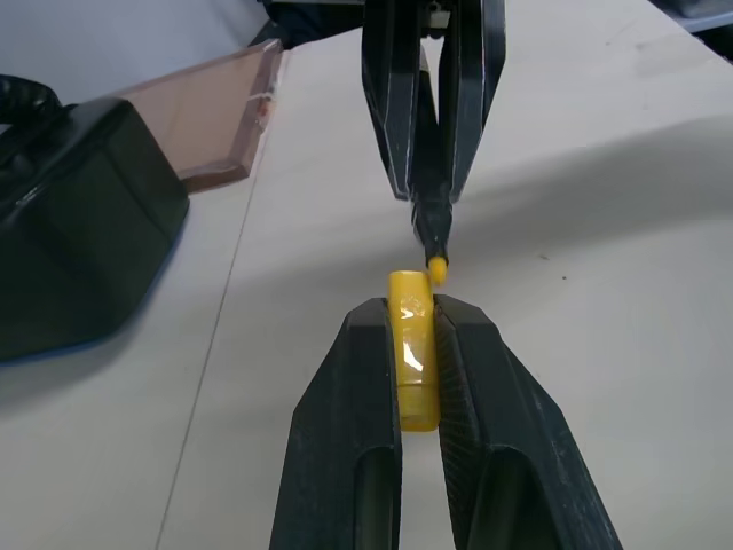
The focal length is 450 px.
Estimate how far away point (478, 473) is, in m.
0.060
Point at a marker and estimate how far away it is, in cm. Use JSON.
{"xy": [435, 245], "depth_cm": 10.5}
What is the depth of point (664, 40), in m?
0.378
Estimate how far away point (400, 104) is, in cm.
11.3
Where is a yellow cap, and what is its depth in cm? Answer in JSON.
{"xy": [412, 356], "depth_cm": 8.7}
